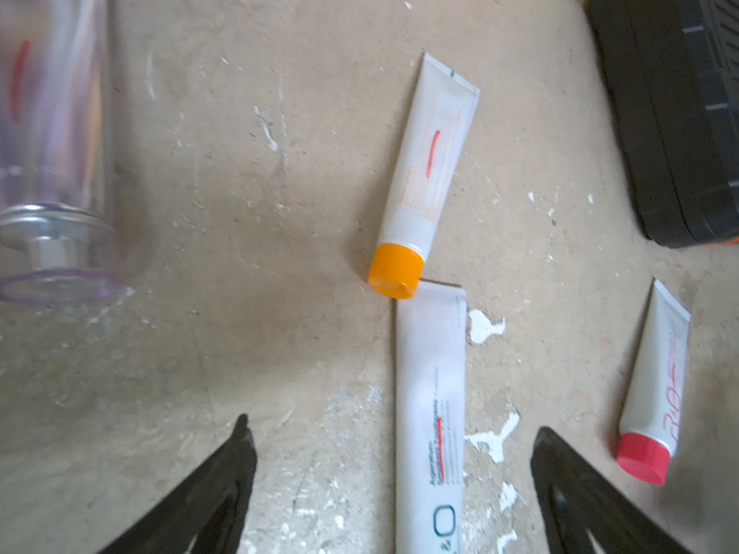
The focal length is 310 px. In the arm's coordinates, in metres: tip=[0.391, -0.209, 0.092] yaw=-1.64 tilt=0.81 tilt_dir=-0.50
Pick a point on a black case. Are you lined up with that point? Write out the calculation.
Black case: at (735, 151)
Going straight down, the gripper lands at: (340, 409)
Error right in the picture ~ 0.279 m
Error up in the picture ~ 0.166 m
Picture right, in the arm's axes = (cos(yaw), sin(yaw)) = (cos(-1.64), sin(-1.64)) = (-0.069, -0.998)
Picture up, in the arm's axes = (-sin(yaw), cos(yaw)) = (0.998, -0.069)
Move = error right * picture right + error up * picture up = 0.279 * (-0.069, -0.998) + 0.166 * (0.998, -0.069) = (0.146, -0.290) m
Goal = tip + move = (0.391, -0.209) + (0.146, -0.290) = (0.537, -0.499) m
Distance to move = sqrt(0.146**2 + (-0.290)**2) = 0.325 m
Lined up (within 0.02 m)? 0.325 >= 0.02, so no
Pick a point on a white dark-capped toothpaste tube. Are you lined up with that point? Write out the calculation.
White dark-capped toothpaste tube: at (430, 347)
Going straight down, the gripper lands at: (340, 409)
Error right in the picture ~ 0.048 m
Error up in the picture ~ 0.030 m
Picture right, in the arm's axes = (cos(yaw), sin(yaw)) = (cos(-1.64), sin(-1.64)) = (-0.069, -0.998)
Picture up, in the arm's axes = (-sin(yaw), cos(yaw)) = (0.998, -0.069)
Move = error right * picture right + error up * picture up = 0.048 * (-0.069, -0.998) + 0.030 * (0.998, -0.069) = (0.027, -0.050) m
Goal = tip + move = (0.391, -0.209) + (0.027, -0.050) = (0.418, -0.259) m
Distance to move = sqrt(0.027**2 + (-0.050)**2) = 0.057 m
Lined up (within 0.02 m)? 0.057 >= 0.02, so no
